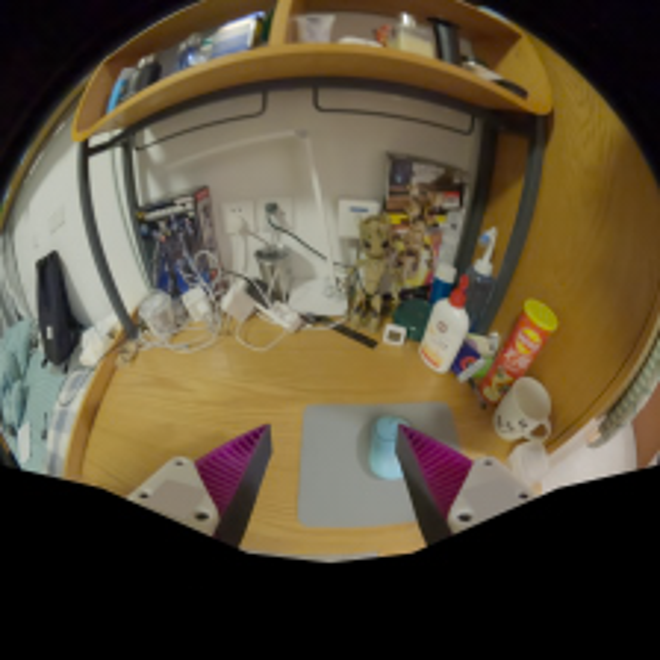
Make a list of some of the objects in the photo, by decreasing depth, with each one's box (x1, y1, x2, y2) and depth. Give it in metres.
1. white power adapter: [183, 286, 212, 321], 0.563 m
2. white power adapter: [221, 280, 256, 321], 0.548 m
3. white cable: [138, 318, 221, 354], 0.519 m
4. light blue bottle: [466, 227, 498, 333], 0.477 m
5. white glue bottle: [418, 274, 468, 374], 0.420 m
6. white mug: [492, 377, 551, 442], 0.356 m
7. light blue bottle: [368, 415, 410, 480], 0.335 m
8. gray mat: [298, 401, 460, 527], 0.325 m
9. red chip can: [480, 301, 557, 404], 0.288 m

